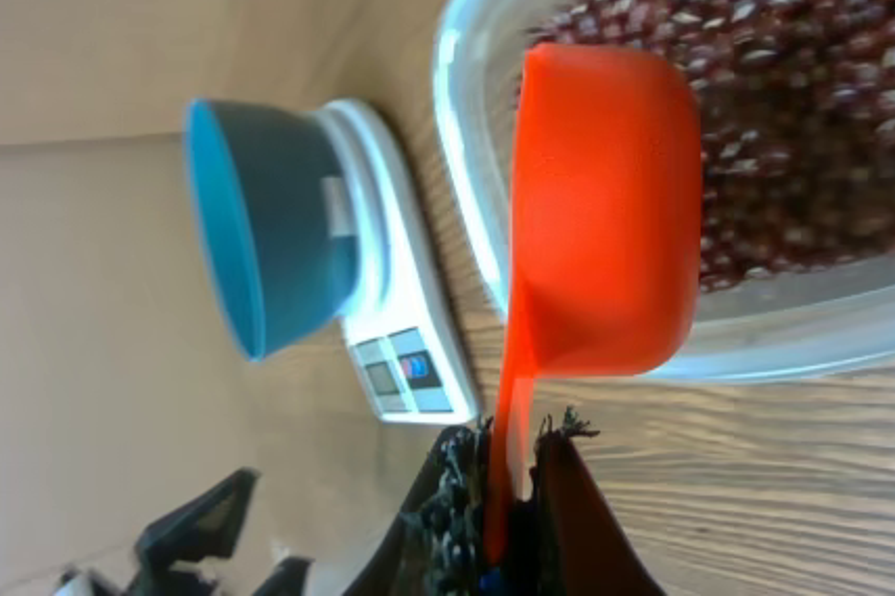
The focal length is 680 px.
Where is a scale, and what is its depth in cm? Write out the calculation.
Pixel: (400, 333)
Edges: (330, 105), (427, 423)
Size in the image = √((427 − 330)² + (423 − 105)²) = 332 px
Actual size ≈ 21.1 cm
Distance from the camera = focal length × actual size ÷ size in the image = 680 × 21.1 ÷ 332 = 43.2 cm
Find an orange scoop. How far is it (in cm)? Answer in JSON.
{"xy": [605, 216], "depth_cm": 9.4}
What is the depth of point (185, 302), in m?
1.101
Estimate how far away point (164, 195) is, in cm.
110.2
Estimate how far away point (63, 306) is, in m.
0.992
